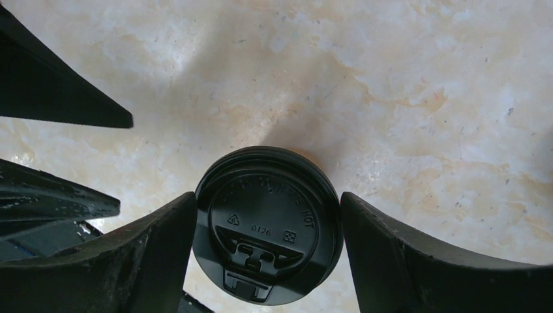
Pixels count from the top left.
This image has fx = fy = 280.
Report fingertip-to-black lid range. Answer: 0.8 inches
